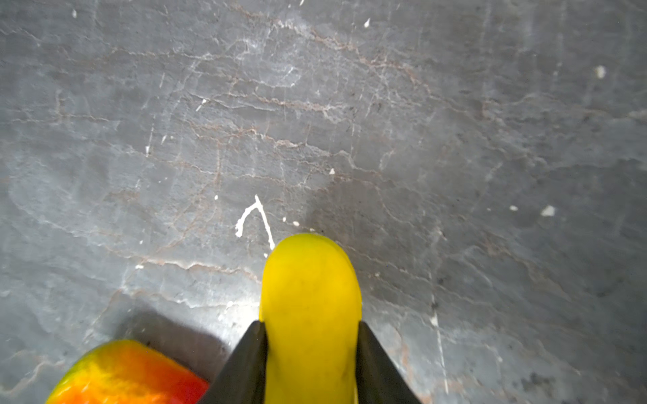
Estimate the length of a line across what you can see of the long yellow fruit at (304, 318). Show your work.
Actual size ≈ 3.8 cm
Edges: (259, 318), (360, 318)
Size in the image = 360 − 259 = 101 px
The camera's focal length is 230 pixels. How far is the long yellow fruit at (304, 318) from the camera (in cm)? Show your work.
Distance from the camera = focal length × actual size / size in the image = 230 × 3.8 / 101 = 8.7 cm
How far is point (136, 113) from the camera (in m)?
0.138
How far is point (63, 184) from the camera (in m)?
0.144
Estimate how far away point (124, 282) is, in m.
0.140
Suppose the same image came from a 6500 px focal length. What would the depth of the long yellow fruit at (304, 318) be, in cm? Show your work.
Distance from the camera = focal length × actual size / size in the image = 6500 × 3.8 / 101 = 244.6 cm
